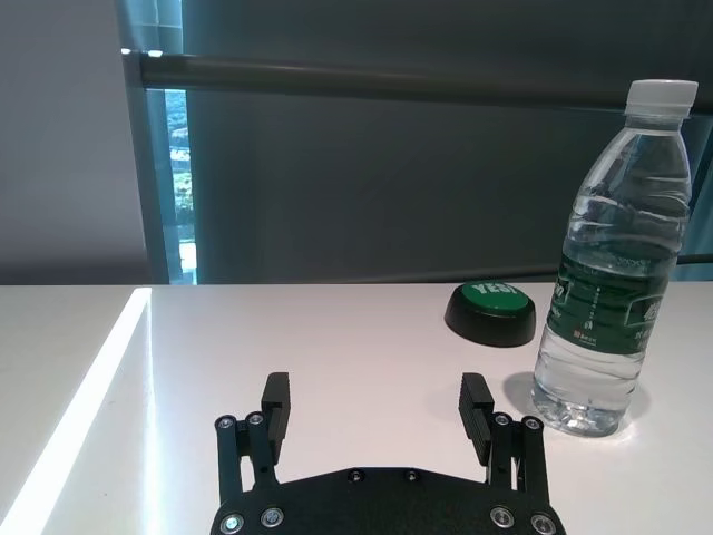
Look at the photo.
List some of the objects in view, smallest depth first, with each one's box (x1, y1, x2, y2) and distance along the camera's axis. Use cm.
1. clear plastic water bottle: [533, 80, 697, 436], 24.7 cm
2. green and black button: [445, 281, 536, 347], 39.8 cm

